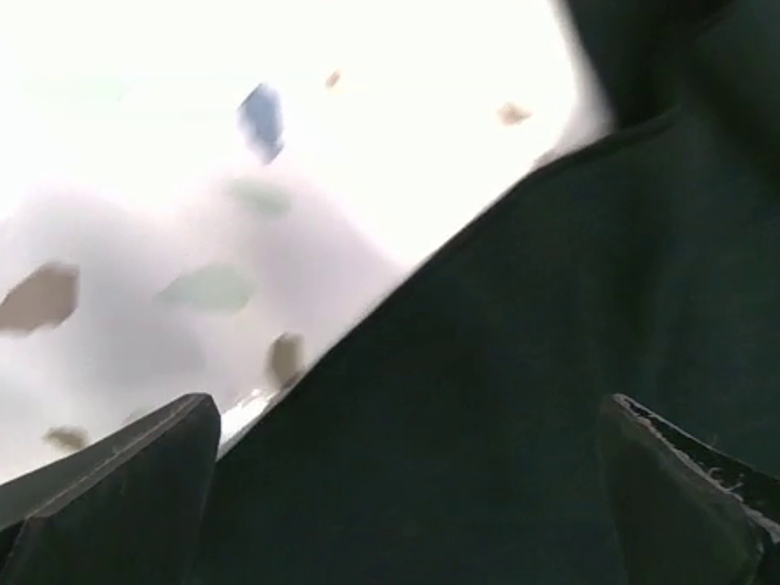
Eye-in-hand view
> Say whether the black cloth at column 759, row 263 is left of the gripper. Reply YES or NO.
NO
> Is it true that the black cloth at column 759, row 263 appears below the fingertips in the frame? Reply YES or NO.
NO
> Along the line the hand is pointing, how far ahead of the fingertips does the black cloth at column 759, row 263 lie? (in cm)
6.3 cm
